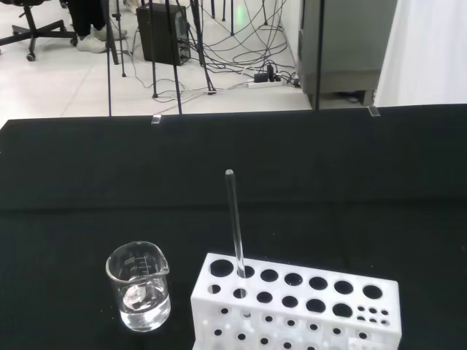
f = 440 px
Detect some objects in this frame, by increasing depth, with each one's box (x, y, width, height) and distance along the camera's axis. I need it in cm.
- glass stirring rod: [225, 169, 21, 110]; 42.2 cm
- glass beaker: [106, 241, 65, 91]; 59.1 cm
- white curtain: [375, 0, 92, 106]; 140.8 cm
- gray metal cabinet: [298, 0, 99, 104]; 219.3 cm
- white power strip: [248, 79, 37, 10]; 289.2 cm
- black computer tower: [137, 4, 53, 62]; 302.0 cm
- black office chair: [0, 0, 78, 62]; 356.9 cm

